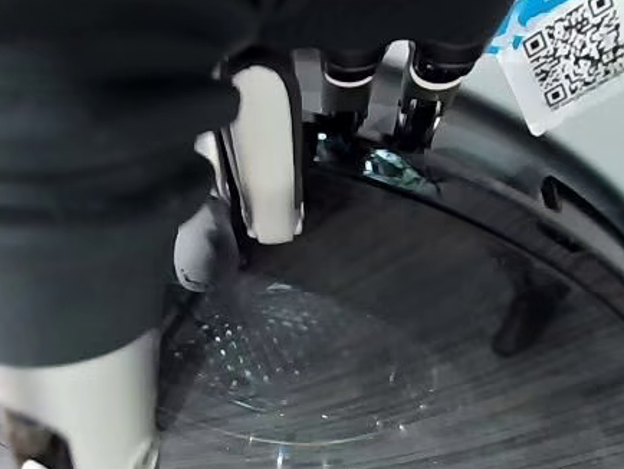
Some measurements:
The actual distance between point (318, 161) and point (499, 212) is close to 5.7 cm.
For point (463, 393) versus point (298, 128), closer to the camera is point (298, 128).
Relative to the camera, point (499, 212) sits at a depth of 14.2 cm.
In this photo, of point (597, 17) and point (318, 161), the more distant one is point (597, 17).
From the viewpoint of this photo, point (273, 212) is 12.1 cm away.
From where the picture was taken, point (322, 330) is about 17.6 cm away.
